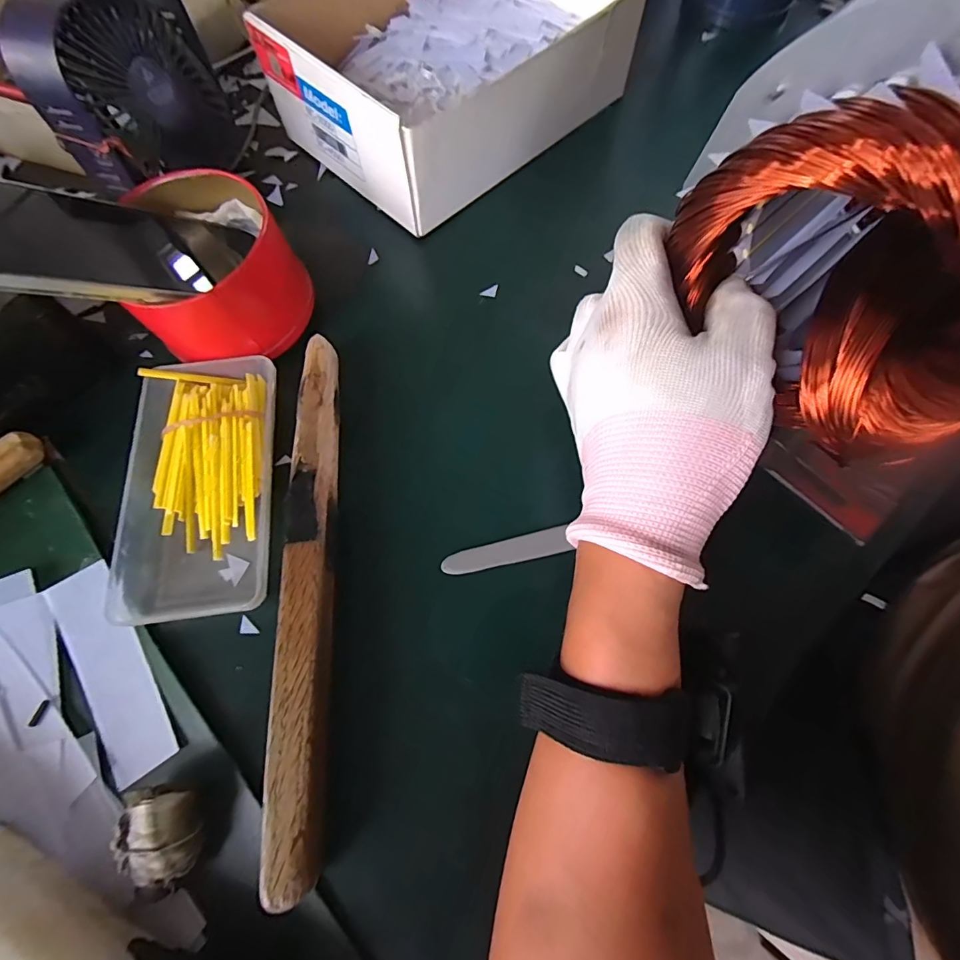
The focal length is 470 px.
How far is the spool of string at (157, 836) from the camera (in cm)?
20.5
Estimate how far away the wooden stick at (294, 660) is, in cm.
24.6
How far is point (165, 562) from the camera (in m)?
0.257
